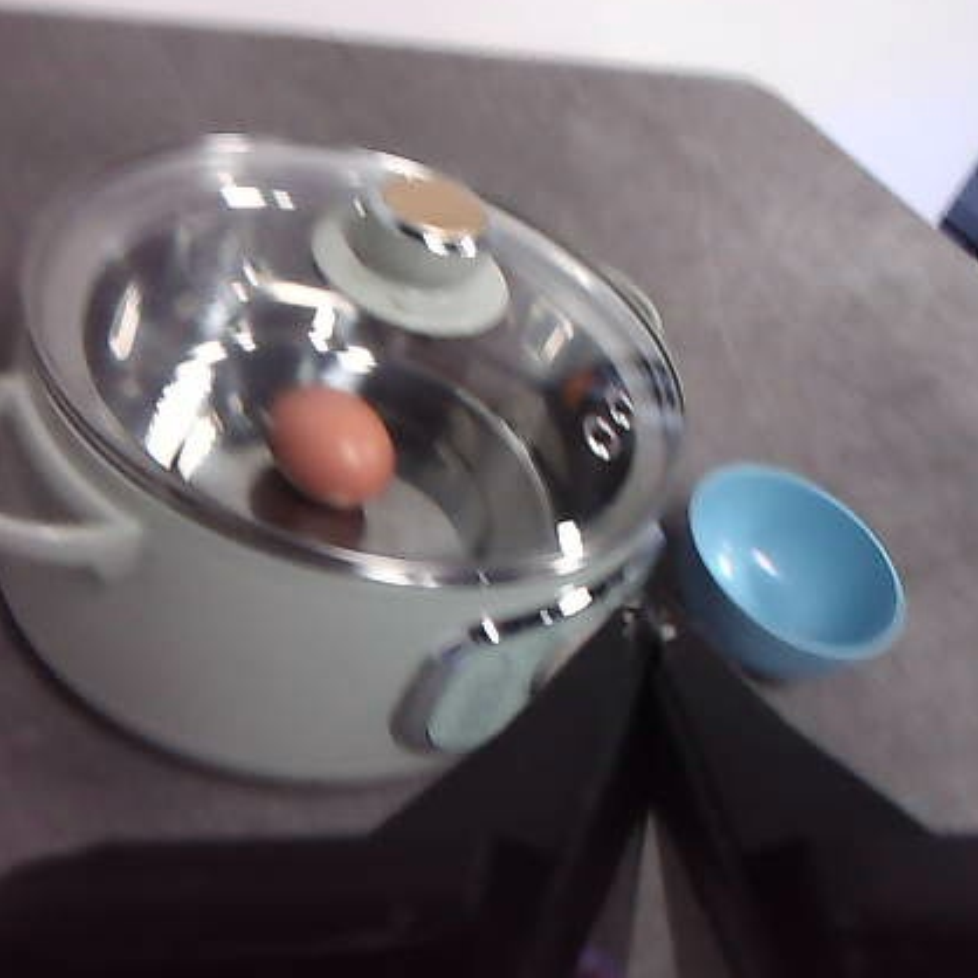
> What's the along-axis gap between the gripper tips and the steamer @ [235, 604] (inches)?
6in.
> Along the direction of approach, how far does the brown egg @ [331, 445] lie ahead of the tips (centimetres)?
27cm.
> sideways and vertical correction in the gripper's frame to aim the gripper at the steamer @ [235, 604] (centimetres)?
Left 12cm / down 9cm.
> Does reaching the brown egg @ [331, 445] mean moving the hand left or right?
Left.
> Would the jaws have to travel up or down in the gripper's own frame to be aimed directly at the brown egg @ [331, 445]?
Down.
